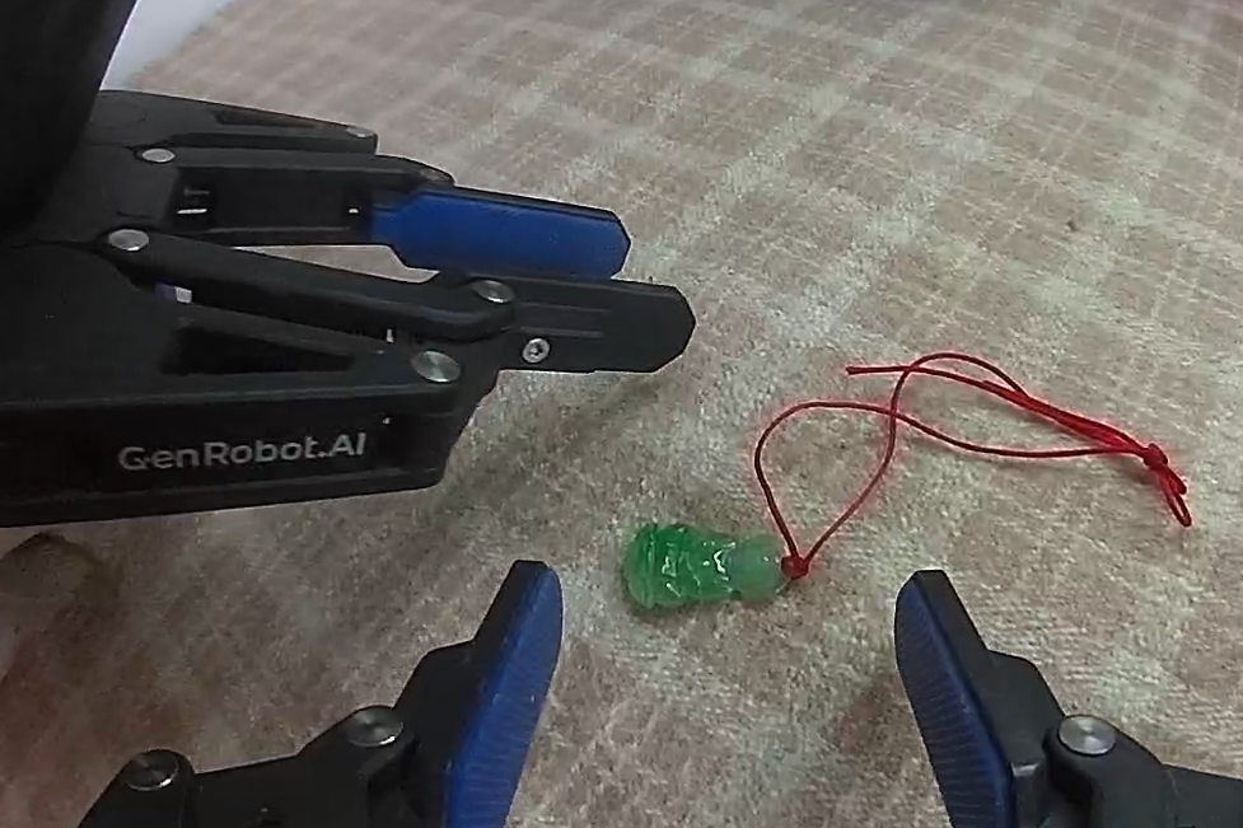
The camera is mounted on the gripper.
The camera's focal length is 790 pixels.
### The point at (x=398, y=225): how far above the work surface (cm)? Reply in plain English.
Its height is 4.5cm.

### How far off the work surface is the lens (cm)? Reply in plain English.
It's 13.7cm up.

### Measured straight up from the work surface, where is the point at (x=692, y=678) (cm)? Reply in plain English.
Its height is 0.0cm.

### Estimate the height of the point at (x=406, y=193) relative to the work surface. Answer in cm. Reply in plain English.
Its height is 4.7cm.

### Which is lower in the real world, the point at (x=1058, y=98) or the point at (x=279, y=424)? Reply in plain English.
It's the point at (x=1058, y=98).

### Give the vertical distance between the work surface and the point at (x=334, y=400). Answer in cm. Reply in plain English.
Its height is 7.1cm.

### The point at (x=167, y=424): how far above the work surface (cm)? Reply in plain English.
Its height is 8.3cm.

